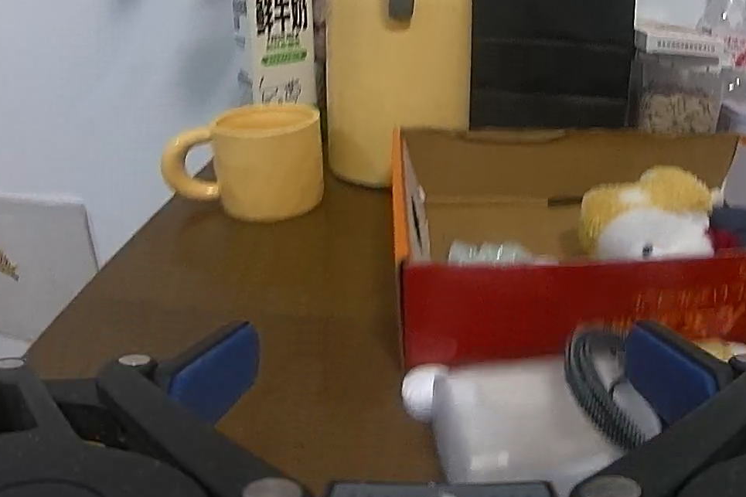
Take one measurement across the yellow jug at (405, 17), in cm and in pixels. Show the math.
Actual size ≈ 12.9 cm
Edge pixels: (328, 17), (471, 17)
Size in pixels = 471 - 328 = 143 px
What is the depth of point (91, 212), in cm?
84.5
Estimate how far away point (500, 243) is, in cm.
43.4
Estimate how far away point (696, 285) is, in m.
0.280
